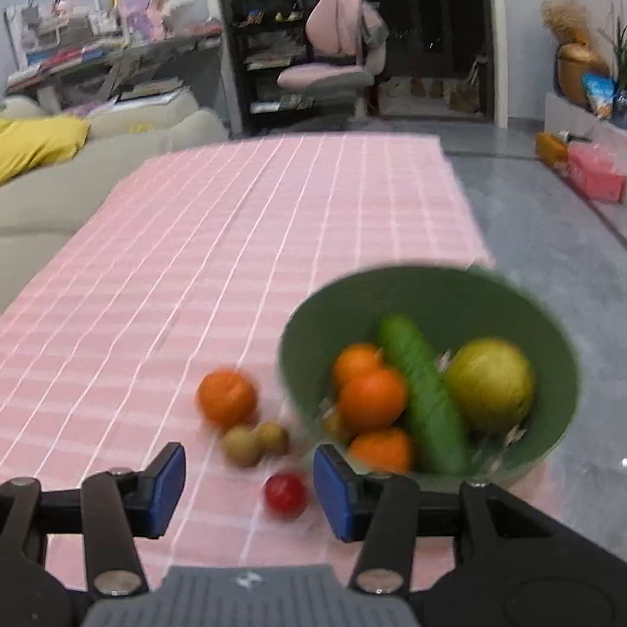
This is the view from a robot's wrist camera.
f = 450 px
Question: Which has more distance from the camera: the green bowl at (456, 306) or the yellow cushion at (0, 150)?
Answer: The yellow cushion is farther.

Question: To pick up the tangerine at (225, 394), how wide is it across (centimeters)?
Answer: About 4.6 cm, judging by the image.

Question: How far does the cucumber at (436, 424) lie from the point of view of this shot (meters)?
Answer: Somewhere near 0.252 m.

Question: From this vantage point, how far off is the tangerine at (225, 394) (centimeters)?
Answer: Estimated at 32.0 cm.

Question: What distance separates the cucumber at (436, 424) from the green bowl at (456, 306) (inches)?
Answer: Approximately 4.6 in.

